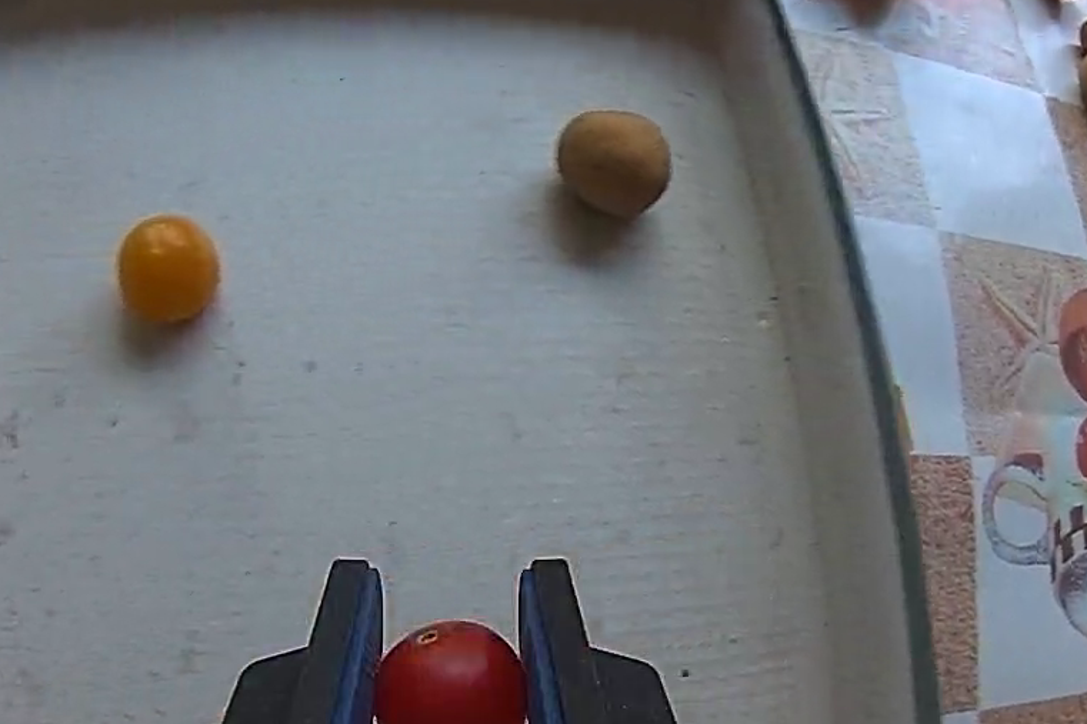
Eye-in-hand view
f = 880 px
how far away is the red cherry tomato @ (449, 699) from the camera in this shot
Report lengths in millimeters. 103 mm
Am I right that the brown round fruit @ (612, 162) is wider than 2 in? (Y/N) N
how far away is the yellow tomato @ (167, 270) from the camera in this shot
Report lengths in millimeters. 167 mm
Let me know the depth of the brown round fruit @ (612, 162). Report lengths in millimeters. 183 mm
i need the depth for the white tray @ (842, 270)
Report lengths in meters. 0.17 m
